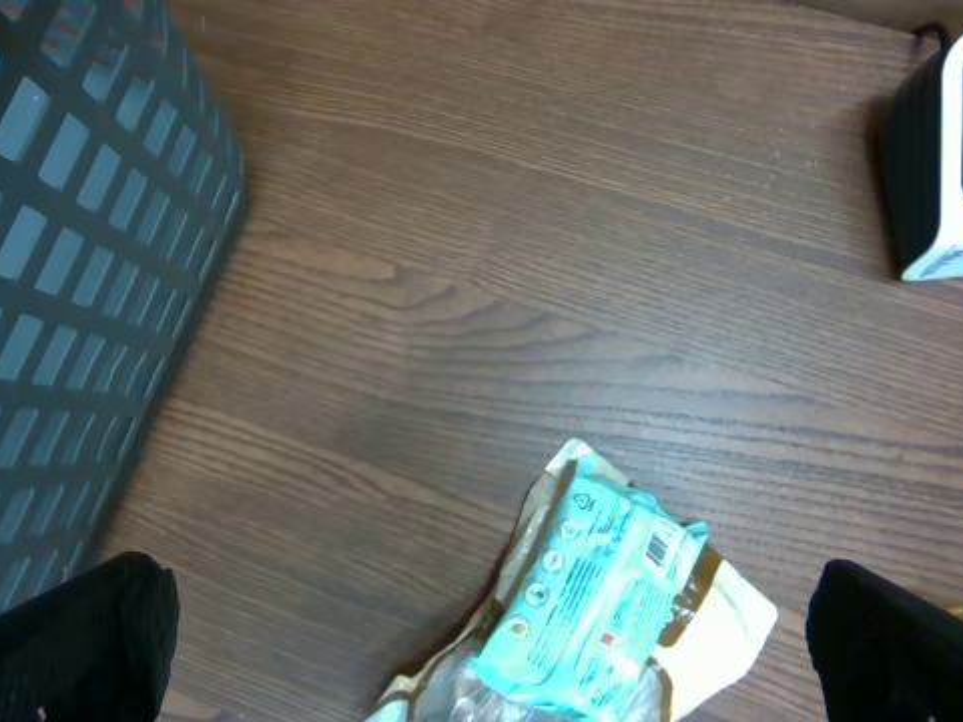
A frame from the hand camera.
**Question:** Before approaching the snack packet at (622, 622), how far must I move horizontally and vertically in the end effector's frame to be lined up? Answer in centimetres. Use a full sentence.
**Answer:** Aligning the claw with the snack packet at (622, 622) in the gripper's own frame takes 7.3 cm to the right and 19.3 cm down.

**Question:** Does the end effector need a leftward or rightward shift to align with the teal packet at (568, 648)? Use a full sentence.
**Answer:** Relative to my fingers, the teal packet at (568, 648) is on my right.

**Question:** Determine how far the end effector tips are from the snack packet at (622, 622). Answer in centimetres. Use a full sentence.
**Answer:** The Euclidean distance from the gripper fingertips to the snack packet at (622, 622) is 26.7 cm.

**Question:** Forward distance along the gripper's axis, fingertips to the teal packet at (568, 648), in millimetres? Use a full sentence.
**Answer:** The teal packet at (568, 648) lies ahead of the gripper tips, along the gripper axis, by 162 mm.

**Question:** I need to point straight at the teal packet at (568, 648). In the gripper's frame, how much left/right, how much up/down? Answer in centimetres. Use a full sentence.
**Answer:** The alignment correction needed for the teal packet at (568, 648) in the gripper's own frame is 4.5 cm to the right and 20.3 cm down.

